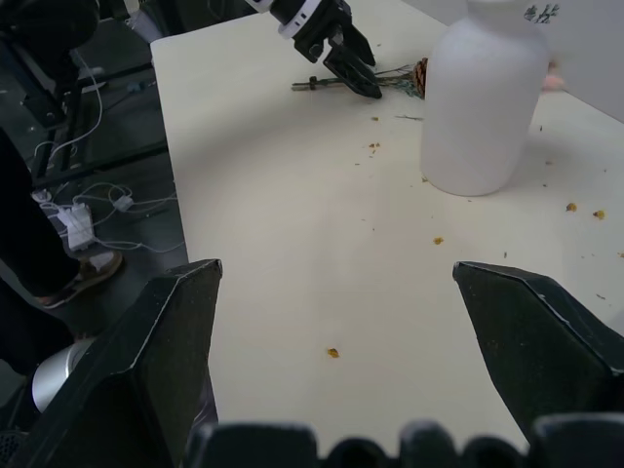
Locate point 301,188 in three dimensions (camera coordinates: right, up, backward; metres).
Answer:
(-0.006, 0.039, -0.341)

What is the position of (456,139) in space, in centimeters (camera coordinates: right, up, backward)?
(10.7, 6.6, -27.7)

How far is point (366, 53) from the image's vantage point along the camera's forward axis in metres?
0.43

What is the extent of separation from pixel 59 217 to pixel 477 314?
1641 mm

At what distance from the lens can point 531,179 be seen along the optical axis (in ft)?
1.03

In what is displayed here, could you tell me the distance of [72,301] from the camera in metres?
1.26

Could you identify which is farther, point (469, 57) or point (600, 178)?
point (600, 178)

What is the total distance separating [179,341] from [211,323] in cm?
2.4

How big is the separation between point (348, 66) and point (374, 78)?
33 mm

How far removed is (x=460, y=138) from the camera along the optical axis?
0.899ft

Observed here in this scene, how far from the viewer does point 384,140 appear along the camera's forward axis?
14.58 inches

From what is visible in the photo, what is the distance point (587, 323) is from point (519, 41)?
22.4cm

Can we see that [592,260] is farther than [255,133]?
No

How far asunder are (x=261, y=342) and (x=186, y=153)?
23.5 centimetres

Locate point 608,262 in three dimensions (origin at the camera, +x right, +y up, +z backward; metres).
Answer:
(0.201, -0.020, -0.256)

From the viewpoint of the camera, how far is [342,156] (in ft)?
1.19

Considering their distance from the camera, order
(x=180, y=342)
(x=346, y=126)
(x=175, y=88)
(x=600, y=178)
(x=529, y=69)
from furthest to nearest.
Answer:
(x=175, y=88) > (x=346, y=126) > (x=600, y=178) > (x=529, y=69) > (x=180, y=342)

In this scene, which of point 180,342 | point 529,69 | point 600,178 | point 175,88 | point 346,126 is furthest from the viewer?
point 175,88

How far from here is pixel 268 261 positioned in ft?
0.95

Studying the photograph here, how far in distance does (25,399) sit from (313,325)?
1.041 ft

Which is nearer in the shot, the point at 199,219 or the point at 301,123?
the point at 199,219

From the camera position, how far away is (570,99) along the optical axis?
1.232 feet

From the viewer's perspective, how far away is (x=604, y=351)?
0.194 feet
